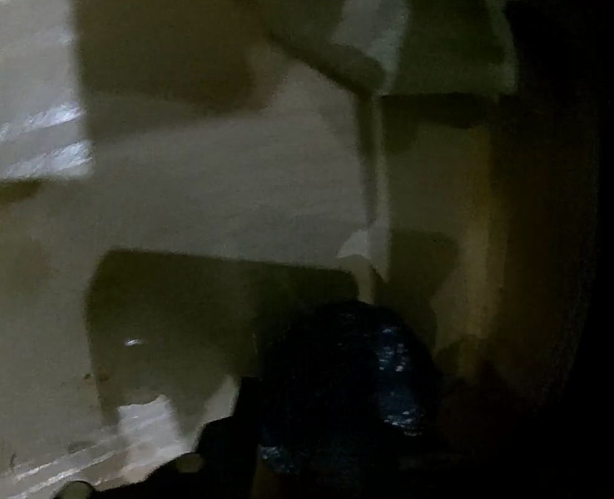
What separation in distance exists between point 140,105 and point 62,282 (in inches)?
2.41

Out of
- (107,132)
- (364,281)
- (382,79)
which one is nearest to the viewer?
(107,132)

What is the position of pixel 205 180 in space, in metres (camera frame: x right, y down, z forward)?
(-0.034, -0.024, 0.125)

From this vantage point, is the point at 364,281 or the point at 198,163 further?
the point at 364,281

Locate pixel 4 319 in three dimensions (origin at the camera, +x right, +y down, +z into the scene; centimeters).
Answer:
(-9.6, 1.9, 9.3)

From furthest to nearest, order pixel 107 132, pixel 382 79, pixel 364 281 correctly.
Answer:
pixel 364 281 > pixel 382 79 > pixel 107 132

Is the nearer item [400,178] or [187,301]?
[187,301]

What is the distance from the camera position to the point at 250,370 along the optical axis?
14.6 cm

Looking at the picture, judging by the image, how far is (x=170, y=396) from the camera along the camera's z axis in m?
0.129

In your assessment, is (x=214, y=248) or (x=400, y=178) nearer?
(x=214, y=248)

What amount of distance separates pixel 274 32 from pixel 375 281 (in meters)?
0.114

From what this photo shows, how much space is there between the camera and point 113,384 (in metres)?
0.117

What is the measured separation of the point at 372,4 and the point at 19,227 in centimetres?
13.2

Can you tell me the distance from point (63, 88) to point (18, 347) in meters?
0.084

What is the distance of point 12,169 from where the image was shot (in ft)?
0.293

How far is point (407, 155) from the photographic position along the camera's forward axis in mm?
170

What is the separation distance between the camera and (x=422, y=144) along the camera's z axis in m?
0.175

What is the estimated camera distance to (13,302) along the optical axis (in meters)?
0.094

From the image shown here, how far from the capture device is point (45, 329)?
3.99 inches

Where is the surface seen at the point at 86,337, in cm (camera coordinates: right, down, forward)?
(-7.3, 2.8, 11.0)

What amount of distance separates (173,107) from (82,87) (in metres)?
0.031

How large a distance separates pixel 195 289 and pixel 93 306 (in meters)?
0.036

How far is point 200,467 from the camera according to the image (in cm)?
7.3
